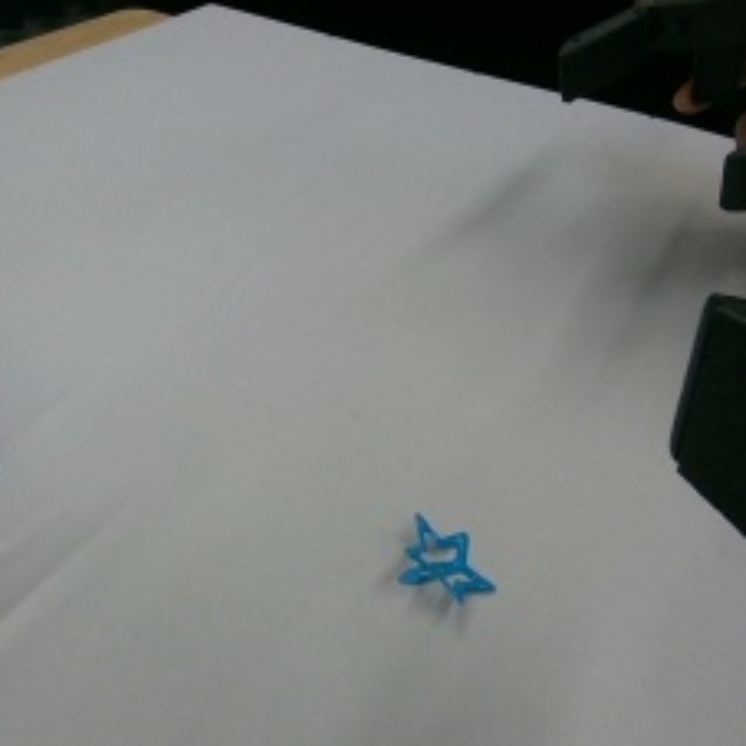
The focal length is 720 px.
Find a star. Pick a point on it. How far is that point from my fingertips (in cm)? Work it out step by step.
Where the fingertips would meet: at (314, 321), depth ~ 10.8 cm
Star: at (442, 560), depth ~ 22.2 cm
Forward = object depth - fingertip depth = 22.2 - 10.8 = 11.4 cm
Right of the fingertips ~ 4.5 cm
Down from the fingertips ~ 7.0 cm
Straight-line distance = sqrt(forward**2 + right**2 + down**2) = sqrt(11.4**2 + 4.5**2 + 7.0**2) = 14.1 cm
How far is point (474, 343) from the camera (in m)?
0.303
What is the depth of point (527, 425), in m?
0.268
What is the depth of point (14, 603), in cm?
20.8
